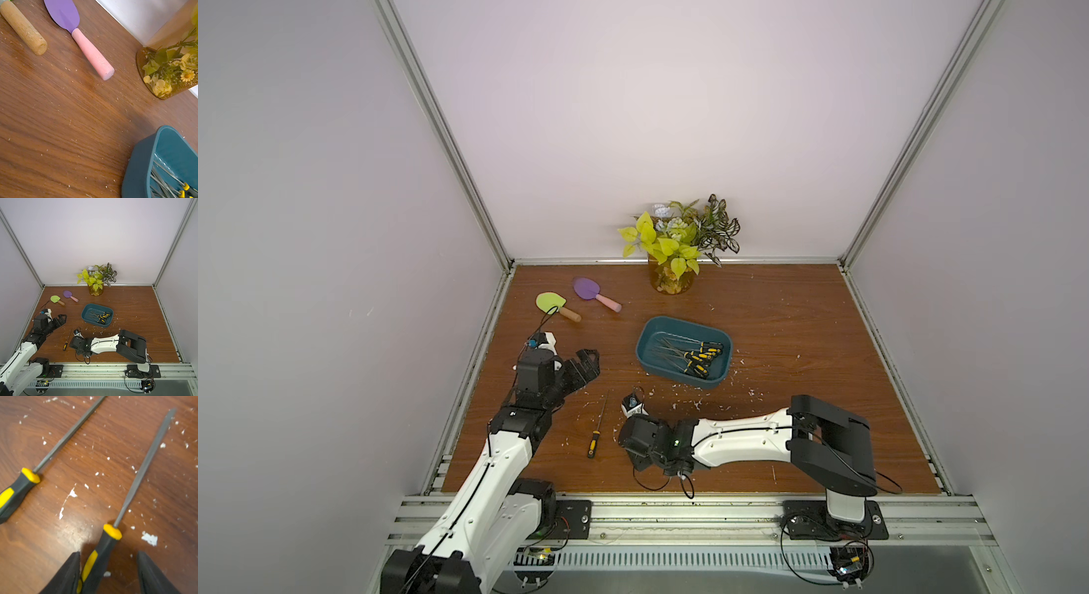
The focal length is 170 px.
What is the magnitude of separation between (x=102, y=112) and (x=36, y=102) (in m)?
0.12

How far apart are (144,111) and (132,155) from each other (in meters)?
0.13

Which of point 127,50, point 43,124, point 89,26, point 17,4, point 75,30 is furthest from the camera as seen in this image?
point 127,50

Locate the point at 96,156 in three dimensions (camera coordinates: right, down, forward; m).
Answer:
(-0.005, 0.087, 0.267)

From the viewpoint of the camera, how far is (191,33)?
368 millimetres

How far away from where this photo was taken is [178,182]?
1.199 ft

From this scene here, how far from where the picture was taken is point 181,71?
397 millimetres

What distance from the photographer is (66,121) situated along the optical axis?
0.861 feet

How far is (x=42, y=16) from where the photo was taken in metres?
0.32

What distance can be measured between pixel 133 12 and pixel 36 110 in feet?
1.26

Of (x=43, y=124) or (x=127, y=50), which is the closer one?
(x=43, y=124)

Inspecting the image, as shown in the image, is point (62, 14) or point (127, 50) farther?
point (127, 50)

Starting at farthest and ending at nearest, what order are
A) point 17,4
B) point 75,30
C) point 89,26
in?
point 89,26, point 75,30, point 17,4

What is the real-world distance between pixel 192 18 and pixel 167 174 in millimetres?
286

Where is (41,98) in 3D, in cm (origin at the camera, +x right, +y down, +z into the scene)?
(-8.4, 0.1, 25.3)

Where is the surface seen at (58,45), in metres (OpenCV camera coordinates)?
(-0.072, -0.084, 0.318)

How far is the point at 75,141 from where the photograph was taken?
256 millimetres

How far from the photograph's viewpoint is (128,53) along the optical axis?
0.46 meters

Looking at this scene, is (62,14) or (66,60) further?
(62,14)

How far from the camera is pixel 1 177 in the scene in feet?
0.58

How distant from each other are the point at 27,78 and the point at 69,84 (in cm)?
6.9

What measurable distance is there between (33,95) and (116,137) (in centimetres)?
15.7

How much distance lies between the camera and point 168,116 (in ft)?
1.51
